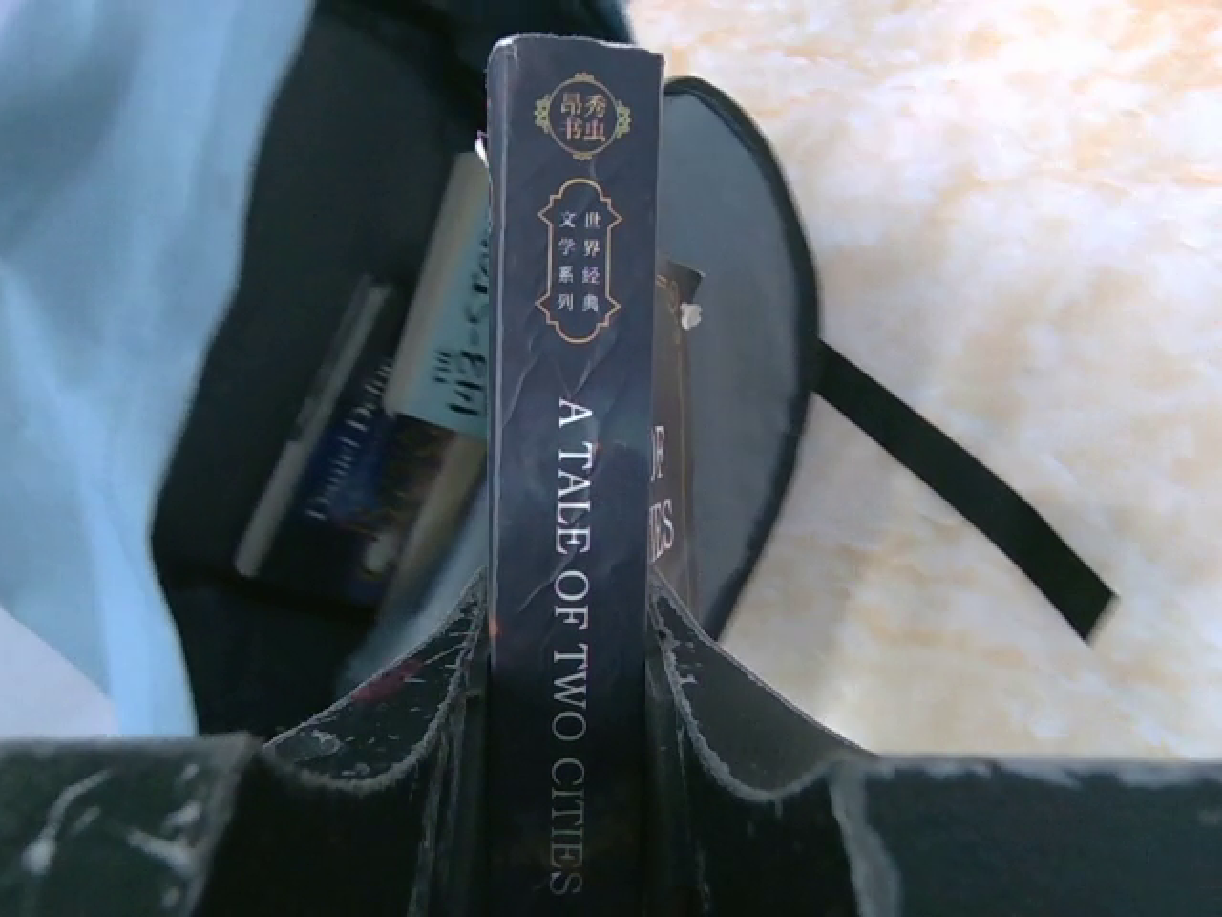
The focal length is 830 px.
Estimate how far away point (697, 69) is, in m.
0.639
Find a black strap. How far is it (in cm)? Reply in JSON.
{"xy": [925, 449], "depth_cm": 44.0}
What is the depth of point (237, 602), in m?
0.380
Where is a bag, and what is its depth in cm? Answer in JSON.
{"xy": [193, 157], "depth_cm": 21.2}
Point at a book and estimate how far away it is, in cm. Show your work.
Position in the image: (575, 86)
Opposite edges: (487, 475), (648, 475)
Span in the image = 648 - 487 = 161 px
Physical span ≈ 1.9 cm
Depth = focal length × physical span / span in the image = 830 × 1.9 / 161 = 9.8 cm
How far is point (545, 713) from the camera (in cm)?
8.2
